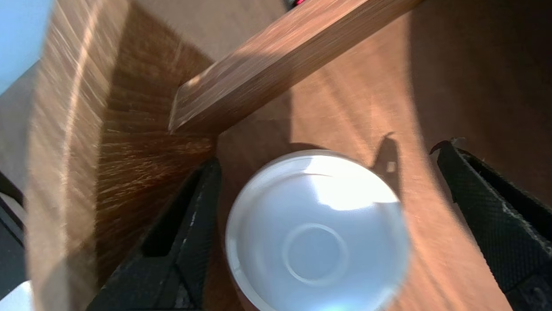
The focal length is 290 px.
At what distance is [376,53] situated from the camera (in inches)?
6.49

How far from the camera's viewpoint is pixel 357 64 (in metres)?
0.166

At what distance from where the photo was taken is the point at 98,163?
0.277ft

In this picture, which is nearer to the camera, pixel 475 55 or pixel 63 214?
pixel 63 214

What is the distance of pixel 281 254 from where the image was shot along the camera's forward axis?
0.123 metres

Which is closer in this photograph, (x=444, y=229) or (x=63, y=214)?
(x=63, y=214)

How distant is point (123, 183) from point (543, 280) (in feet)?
0.396

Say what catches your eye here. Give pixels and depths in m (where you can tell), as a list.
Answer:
- open drawer (360, 105): 0.164 m
- white cup (317, 234)

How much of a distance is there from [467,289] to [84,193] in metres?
0.183

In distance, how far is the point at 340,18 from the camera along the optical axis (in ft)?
0.306

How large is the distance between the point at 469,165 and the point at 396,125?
3.05 inches

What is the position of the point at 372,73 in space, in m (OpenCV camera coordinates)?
(0.057, -0.048, 0.164)

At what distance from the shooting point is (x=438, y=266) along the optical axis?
0.150 m

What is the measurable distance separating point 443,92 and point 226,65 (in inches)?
4.78

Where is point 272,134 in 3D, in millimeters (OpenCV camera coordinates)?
(-2, -13, 174)

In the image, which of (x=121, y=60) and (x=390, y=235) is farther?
(x=390, y=235)

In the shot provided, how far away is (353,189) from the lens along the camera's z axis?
0.395 ft

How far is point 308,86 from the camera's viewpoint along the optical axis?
0.558 ft
